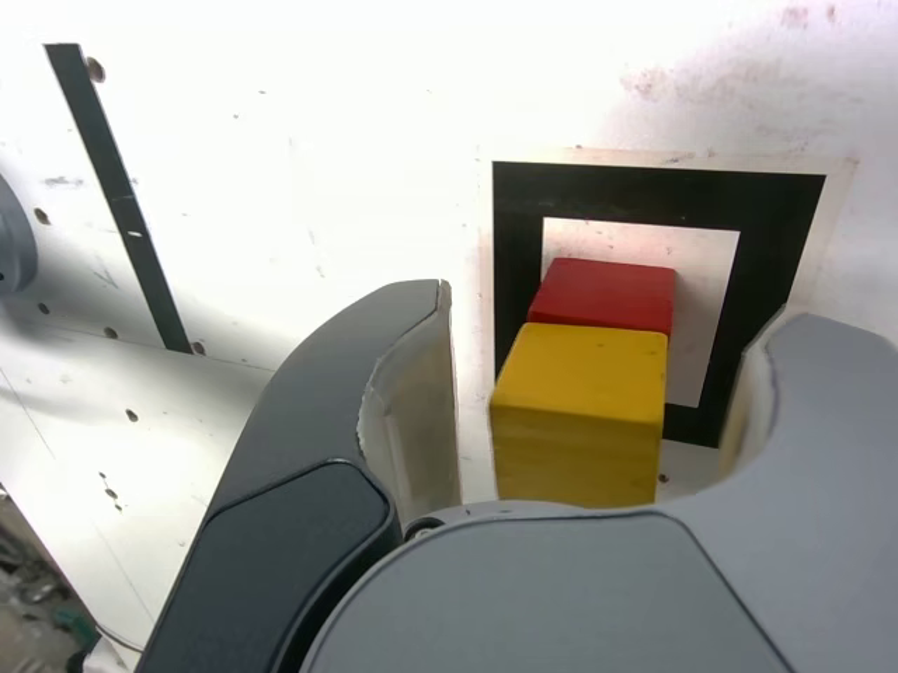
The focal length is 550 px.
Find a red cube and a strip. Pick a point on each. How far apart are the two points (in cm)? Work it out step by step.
Red cube: at (605, 295), depth ~ 16.8 cm
Strip: at (112, 196), depth ~ 25.6 cm
Offset across the image ~ 21.2 cm
Depth offset = 25.6 - 16.8 = 8.8 cm
Straight-line distance = sqrt(offset across the image**2 + depth offset**2) = sqrt(21.2**2 + 8.8**2) = 23.0 cm
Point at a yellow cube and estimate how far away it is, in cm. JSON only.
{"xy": [581, 405], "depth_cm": 12.7}
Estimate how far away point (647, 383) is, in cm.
13.2
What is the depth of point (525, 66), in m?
0.17
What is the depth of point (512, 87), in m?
0.17
